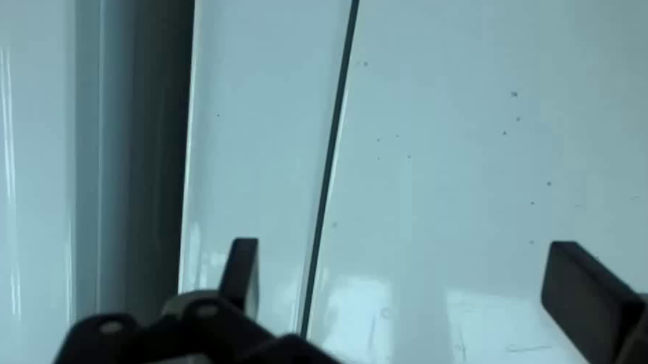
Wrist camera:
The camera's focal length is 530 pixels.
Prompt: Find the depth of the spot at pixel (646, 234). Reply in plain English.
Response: Maybe 320mm.

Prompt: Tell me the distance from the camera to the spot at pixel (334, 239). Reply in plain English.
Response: 322mm from the camera.

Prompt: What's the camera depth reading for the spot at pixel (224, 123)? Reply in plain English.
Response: 298mm.

